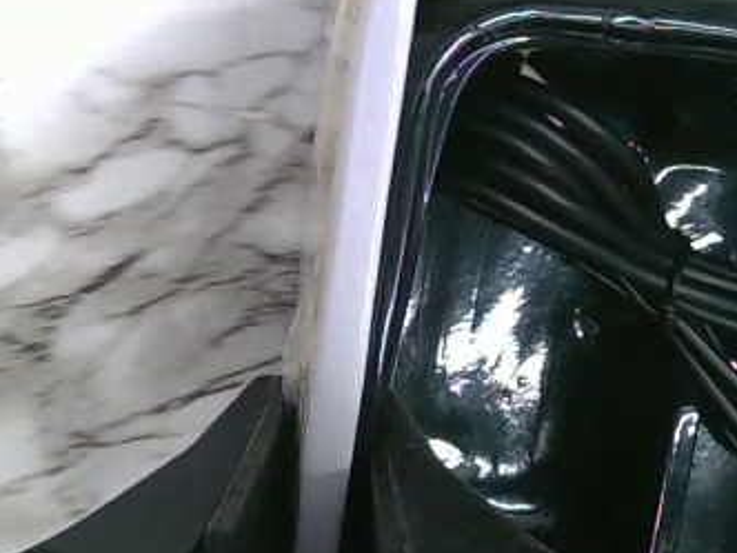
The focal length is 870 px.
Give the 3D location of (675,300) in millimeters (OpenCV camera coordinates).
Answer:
(53, 4, 149)

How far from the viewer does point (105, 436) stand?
0.160 m

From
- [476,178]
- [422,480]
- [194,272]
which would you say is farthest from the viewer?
[194,272]

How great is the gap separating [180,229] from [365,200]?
0.061 m

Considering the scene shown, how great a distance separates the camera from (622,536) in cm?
16.6

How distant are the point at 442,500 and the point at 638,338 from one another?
0.080 m

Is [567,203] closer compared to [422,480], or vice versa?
[422,480]

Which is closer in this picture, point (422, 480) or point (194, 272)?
point (422, 480)

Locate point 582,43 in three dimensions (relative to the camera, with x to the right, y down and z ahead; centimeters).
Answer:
(2.8, -3.1, 11.6)

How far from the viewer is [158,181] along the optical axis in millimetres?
153

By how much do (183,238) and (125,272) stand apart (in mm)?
12

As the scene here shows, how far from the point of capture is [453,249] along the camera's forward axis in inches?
6.13

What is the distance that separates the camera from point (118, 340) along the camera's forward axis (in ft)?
0.517

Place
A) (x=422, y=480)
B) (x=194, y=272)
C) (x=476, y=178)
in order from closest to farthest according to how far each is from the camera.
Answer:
(x=422, y=480) → (x=476, y=178) → (x=194, y=272)

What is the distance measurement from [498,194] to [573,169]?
0.50 inches

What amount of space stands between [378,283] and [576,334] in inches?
2.62

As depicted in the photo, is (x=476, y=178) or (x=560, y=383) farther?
(x=560, y=383)

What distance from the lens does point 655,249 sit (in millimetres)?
147

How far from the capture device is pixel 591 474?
16.6 cm

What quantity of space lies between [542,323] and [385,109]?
0.236ft

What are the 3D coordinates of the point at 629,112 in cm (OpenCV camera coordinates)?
(4.3, -2.7, 14.5)

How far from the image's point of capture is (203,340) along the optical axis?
0.530 feet

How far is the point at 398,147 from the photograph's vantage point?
10.8 centimetres
